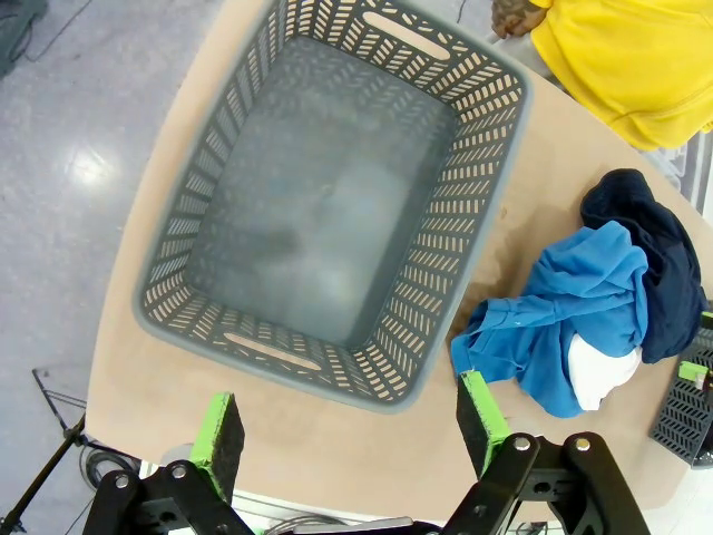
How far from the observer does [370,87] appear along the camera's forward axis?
0.381m

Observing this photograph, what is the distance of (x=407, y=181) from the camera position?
40.2 cm

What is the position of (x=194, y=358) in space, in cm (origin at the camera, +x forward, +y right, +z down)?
(38.3, -16.5, 9.0)

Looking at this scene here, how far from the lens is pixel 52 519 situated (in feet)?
3.794

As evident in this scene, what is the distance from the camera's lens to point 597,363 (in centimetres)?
38.0

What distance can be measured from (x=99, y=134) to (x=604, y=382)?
1.433 meters

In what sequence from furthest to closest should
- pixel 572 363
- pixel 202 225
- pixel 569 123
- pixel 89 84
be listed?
1. pixel 89 84
2. pixel 569 123
3. pixel 572 363
4. pixel 202 225

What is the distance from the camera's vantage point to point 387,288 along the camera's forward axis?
0.412 metres

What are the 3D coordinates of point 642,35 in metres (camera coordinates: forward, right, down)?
(0.378, 0.391, -0.321)

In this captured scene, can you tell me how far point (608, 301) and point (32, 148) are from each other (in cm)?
158.6

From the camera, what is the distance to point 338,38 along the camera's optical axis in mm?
346

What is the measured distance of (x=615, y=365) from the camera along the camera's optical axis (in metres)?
0.381

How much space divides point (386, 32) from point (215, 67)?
17.2cm

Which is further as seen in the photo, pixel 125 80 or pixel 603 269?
pixel 125 80

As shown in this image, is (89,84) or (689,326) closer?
(689,326)

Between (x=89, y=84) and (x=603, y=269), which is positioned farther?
(x=89, y=84)

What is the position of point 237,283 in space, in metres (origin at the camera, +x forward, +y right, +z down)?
(0.379, -0.114, 0.013)

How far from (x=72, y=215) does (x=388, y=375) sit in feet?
4.095

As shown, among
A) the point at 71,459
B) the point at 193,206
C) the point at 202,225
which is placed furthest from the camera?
the point at 71,459

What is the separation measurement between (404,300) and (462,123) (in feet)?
0.644

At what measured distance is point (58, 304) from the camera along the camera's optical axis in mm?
1110

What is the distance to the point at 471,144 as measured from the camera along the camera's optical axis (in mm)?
360

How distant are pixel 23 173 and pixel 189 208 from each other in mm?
1281
